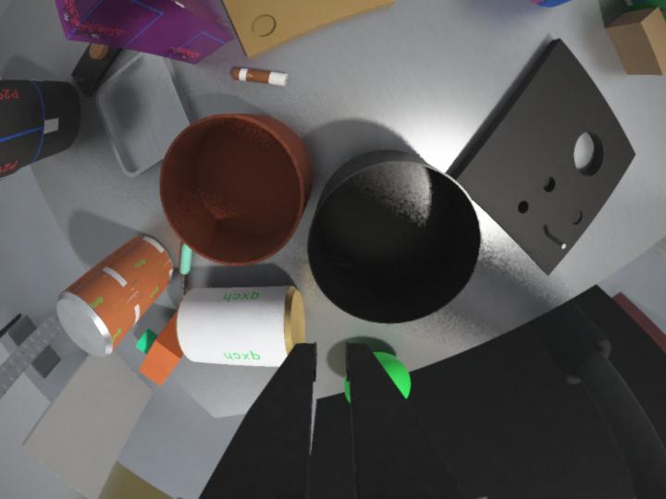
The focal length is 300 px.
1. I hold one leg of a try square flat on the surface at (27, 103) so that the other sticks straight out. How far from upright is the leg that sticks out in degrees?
87
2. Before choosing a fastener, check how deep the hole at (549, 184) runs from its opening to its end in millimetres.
9
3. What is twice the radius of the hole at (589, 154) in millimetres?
44
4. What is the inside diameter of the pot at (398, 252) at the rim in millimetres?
118
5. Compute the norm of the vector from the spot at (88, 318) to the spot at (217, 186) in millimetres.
158
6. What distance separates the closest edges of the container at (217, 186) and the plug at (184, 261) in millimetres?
35
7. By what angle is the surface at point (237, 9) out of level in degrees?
0
